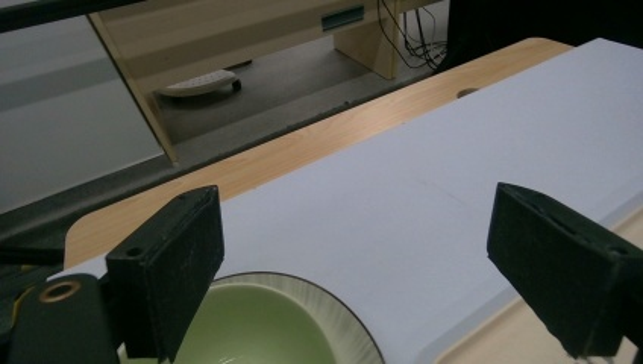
### Does the gap between the lens and the bowl at (250, 331) exceed 9 cm? Yes or no?
Yes.

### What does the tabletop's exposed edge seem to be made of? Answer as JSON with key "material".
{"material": "wood"}

### Is pixel (197, 90) less than 200 cm out from the lens? Yes or no?
Yes.

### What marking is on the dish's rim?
The pale rim has fine streaks and a dark line around its outer edge.

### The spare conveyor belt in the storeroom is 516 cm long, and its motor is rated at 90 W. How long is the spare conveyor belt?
The spare conveyor belt is 516 cm long.

### What's the depth to pixel (355, 213), in cm?
31 cm.

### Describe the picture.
A black two-fingered gripper is held over a table with a white surface and a round green dish, with office furniture and cables in the background.

